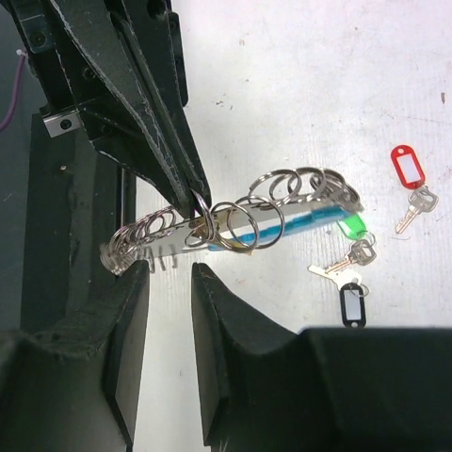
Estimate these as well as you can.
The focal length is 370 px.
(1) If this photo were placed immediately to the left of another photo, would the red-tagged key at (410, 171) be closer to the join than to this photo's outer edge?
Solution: yes
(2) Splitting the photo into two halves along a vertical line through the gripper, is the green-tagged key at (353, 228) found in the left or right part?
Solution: right
